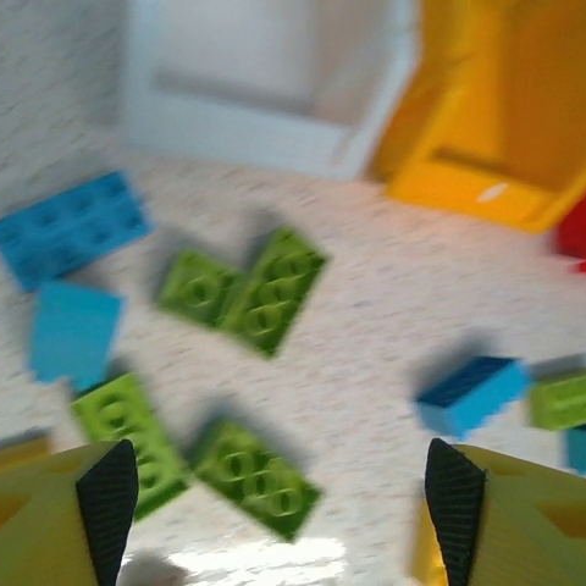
Splitting the image down the middle and listing items per half, on which half's list, left or right, does the yellow bin at 520,110 not appear?
Answer: left
Sliding the camera sideways to get the yellow bin at 520,110 out of the shot quickest, which way should it move, right or left?
Answer: left
